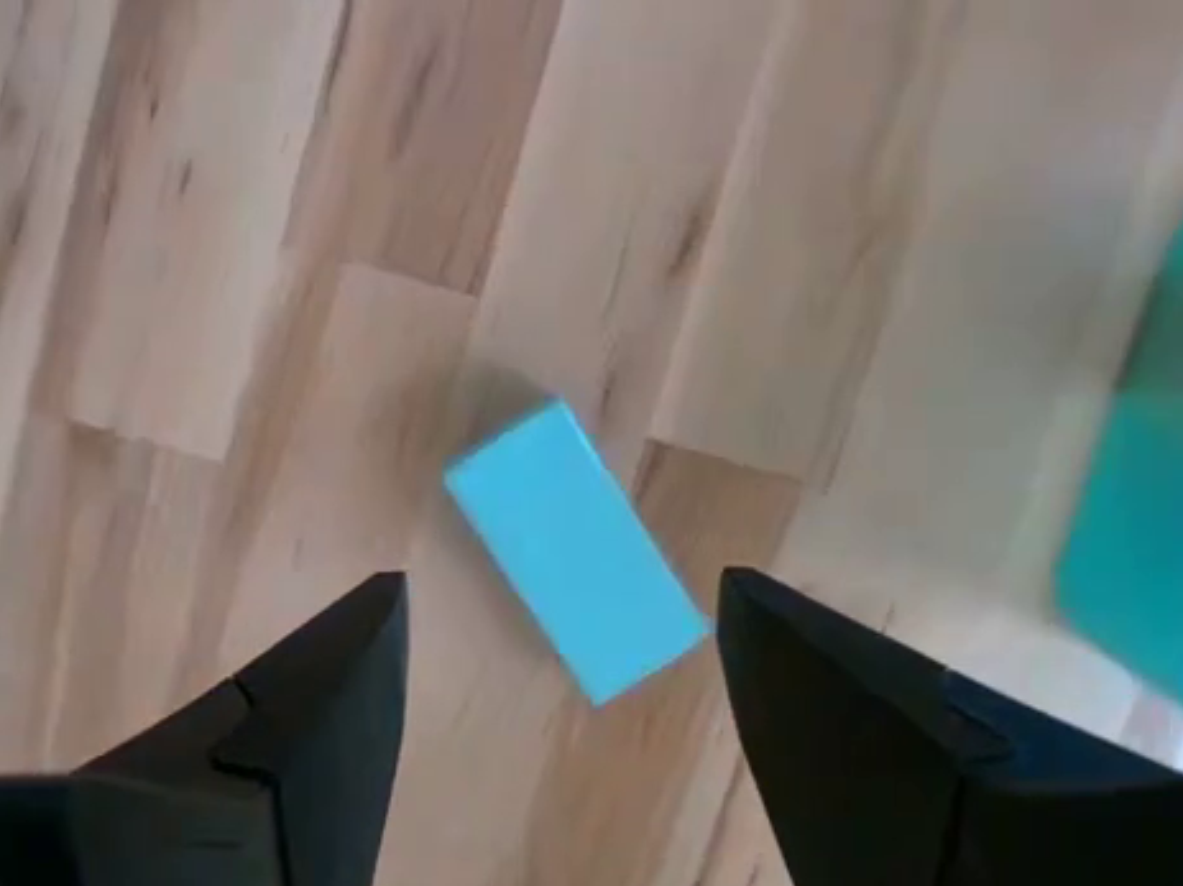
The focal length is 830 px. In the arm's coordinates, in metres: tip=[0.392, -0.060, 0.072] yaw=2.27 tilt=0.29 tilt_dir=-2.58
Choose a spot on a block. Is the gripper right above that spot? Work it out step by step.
Block: at (537, 494)
Spot straight below the gripper: (533, 526)
Error right in the image ≈ 0.000 m
Error up in the image ≈ 0.006 m
Image right, in the arm's axes = (cos(yaw), sin(yaw)) = (cos(2.27), sin(2.27)) = (-0.644, 0.765)
Image up, in the arm's axes = (-sin(yaw), cos(yaw)) = (-0.765, -0.644)
Move = error right × image right + error up × image up = 0.000 × (-0.644, 0.765) + 0.006 × (-0.765, -0.644) = (-0.005, -0.004) m
Target = tip + move = (0.392, -0.060) + (-0.005, -0.004) = (0.387, -0.064) m
Length of the move = √((-0.005)² + (-0.004)²) = 0.006 m
Lined up (within 0.02 m)? 0.006 < 0.02, so yes
